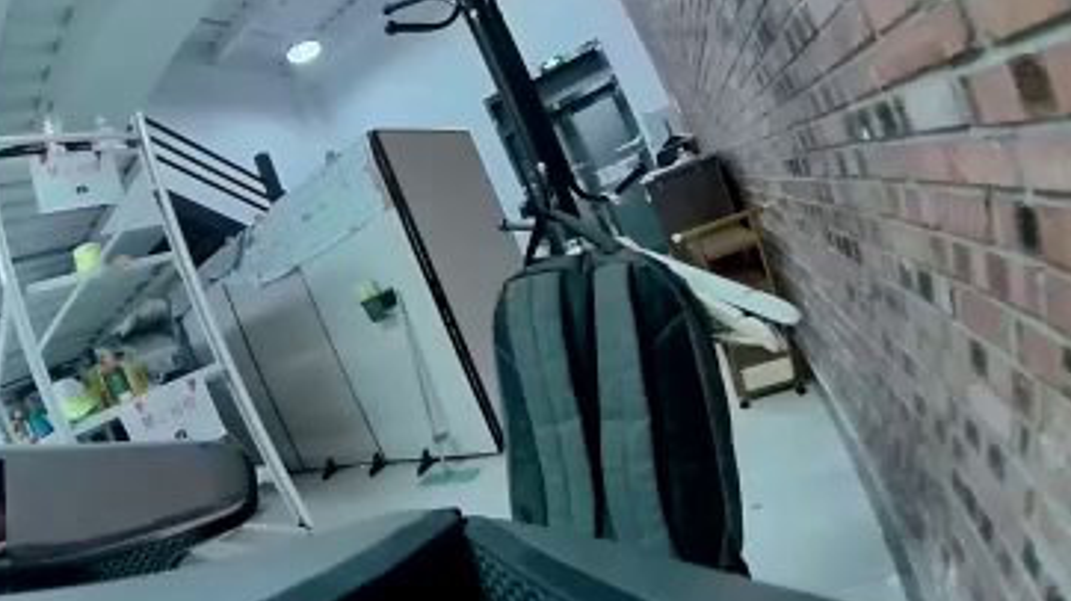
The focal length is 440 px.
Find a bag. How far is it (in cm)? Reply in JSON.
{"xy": [619, 445], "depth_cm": 44.6}
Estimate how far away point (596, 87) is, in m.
4.700
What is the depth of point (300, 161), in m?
5.486
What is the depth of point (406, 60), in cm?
533.4
